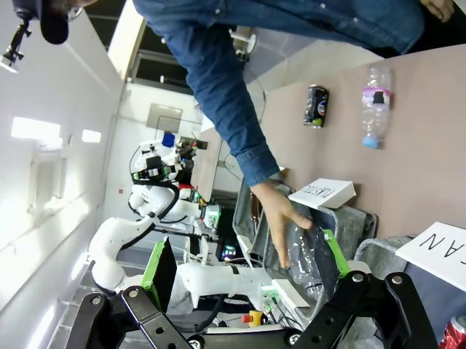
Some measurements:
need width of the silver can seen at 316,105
roughly 0.053 m
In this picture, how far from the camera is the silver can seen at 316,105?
roughly 0.651 m
